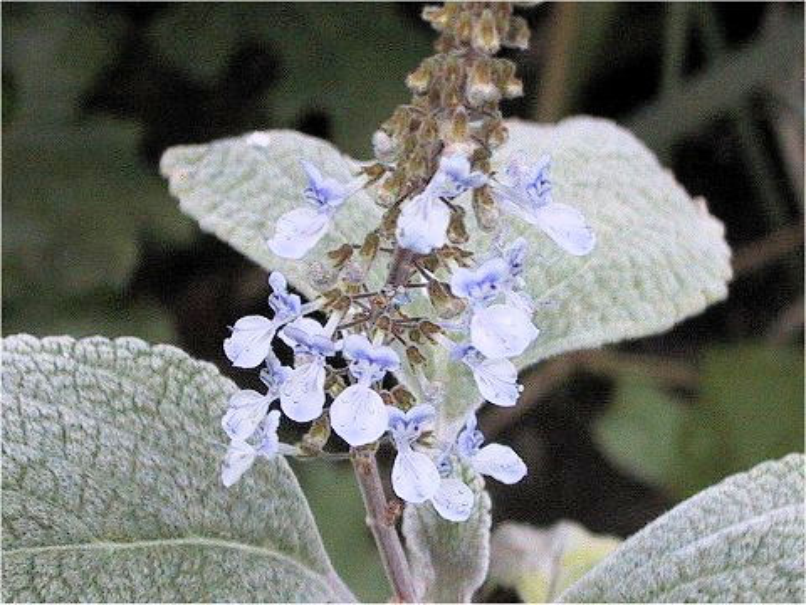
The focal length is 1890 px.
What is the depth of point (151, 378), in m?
0.272
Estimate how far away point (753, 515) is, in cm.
28.3
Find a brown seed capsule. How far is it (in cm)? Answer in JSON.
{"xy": [486, 209], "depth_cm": 23.8}
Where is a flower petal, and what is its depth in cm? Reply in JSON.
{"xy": [501, 331], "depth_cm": 23.3}
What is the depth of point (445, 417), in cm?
29.3
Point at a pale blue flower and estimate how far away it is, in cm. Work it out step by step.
Pixel: (360, 395)
Opposite edges: (355, 444), (368, 340)
Size in pixels = √((368 − 355)² + (444 − 340)²) = 105 px
True size ≈ 1.3 cm
Depth = focal length × true size ÷ size in pixels = 1890 × 1.3 ÷ 105 = 23.4 cm
